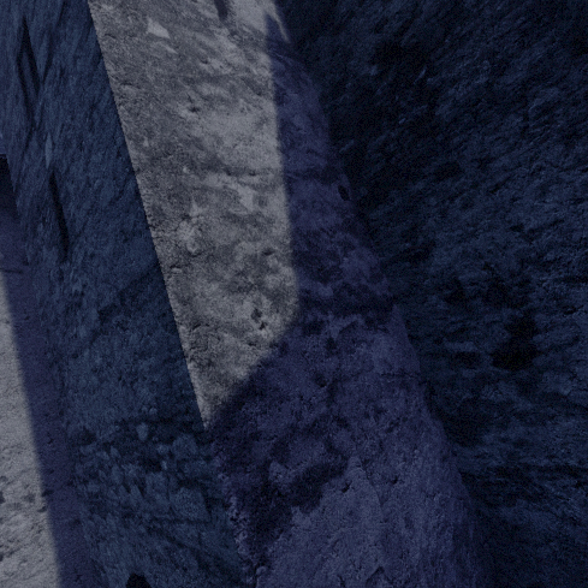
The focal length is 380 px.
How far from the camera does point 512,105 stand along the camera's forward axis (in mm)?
3150

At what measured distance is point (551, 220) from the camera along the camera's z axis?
3.05 metres

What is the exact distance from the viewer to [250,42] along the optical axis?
12.7 ft

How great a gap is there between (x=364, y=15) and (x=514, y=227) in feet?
8.29

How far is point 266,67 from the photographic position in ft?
12.8

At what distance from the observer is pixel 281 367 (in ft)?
8.76

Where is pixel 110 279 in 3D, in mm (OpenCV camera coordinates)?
(-1442, -109, 2884)

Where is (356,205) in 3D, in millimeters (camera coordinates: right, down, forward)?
(633, -923, 4138)

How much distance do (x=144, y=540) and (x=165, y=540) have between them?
1.41 ft

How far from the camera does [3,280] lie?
5.20 meters

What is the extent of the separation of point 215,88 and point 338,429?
9.64 feet

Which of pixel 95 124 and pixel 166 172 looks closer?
pixel 166 172

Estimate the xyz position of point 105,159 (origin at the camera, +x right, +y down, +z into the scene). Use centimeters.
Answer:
(-138, -98, 271)

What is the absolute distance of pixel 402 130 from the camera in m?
3.77

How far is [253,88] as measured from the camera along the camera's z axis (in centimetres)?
363

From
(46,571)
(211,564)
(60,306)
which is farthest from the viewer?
(46,571)

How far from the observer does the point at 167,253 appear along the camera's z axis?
237 cm

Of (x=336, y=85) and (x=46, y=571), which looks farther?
(x=46, y=571)

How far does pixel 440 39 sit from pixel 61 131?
11.1 feet

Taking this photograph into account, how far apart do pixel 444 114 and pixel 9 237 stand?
593 centimetres

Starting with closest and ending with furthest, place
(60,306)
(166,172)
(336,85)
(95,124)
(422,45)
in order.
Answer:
(166,172), (95,124), (422,45), (60,306), (336,85)

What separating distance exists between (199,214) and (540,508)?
11.7 ft
